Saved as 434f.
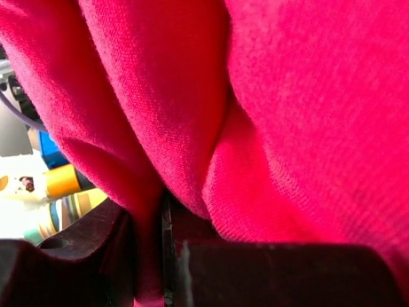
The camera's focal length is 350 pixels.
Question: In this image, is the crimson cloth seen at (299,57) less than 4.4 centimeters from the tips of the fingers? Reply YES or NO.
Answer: NO

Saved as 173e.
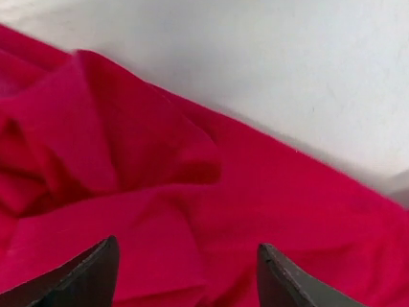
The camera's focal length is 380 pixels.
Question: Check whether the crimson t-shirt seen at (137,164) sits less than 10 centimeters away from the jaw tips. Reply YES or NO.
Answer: YES

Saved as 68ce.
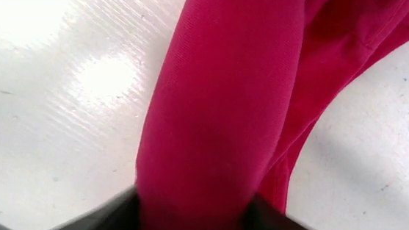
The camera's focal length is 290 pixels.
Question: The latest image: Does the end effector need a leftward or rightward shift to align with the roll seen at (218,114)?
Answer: right

